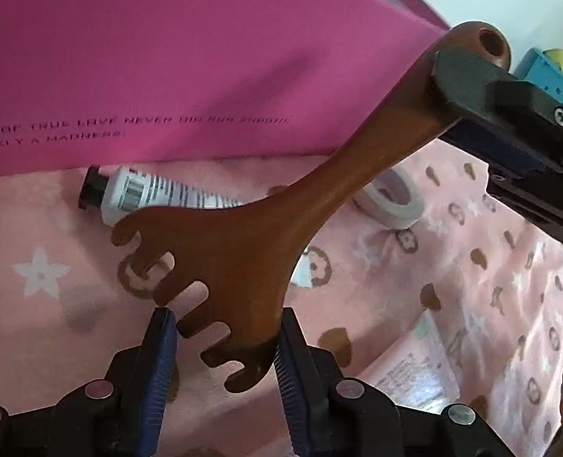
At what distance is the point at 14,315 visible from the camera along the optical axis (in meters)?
0.101

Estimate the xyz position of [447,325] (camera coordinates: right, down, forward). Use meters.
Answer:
(0.097, 0.055, 0.198)

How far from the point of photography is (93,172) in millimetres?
126

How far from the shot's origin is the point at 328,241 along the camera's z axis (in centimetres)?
19.0

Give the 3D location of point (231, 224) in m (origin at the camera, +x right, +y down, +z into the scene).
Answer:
(-0.014, -0.001, 0.107)

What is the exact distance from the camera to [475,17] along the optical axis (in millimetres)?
523

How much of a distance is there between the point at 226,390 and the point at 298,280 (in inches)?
2.28

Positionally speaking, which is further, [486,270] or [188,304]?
[486,270]

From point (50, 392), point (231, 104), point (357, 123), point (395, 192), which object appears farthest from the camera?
point (395, 192)

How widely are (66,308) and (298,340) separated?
0.261 ft

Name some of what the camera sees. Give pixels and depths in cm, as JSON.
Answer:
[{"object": "open pink cardboard box", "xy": [76, 61], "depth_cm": 9.8}, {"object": "brown wooden toothed massage comb", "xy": [253, 244], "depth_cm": 10.6}]

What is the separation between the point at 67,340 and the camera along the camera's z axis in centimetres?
10.7

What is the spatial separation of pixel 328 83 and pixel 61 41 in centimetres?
11.7

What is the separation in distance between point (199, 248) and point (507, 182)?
4.81 inches

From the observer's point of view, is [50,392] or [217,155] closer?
[50,392]

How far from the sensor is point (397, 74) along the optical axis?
18.1 cm

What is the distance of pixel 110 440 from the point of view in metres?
0.063

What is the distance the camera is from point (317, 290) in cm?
17.0
